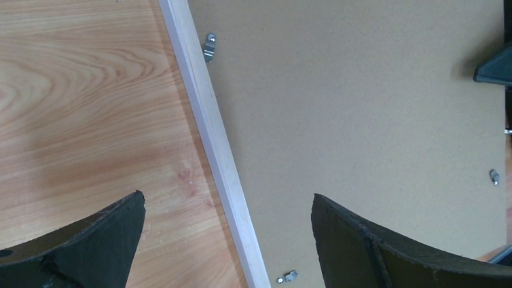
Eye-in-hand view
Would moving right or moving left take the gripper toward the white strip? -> left
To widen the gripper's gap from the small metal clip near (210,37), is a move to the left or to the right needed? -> right
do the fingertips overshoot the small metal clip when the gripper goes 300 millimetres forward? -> yep
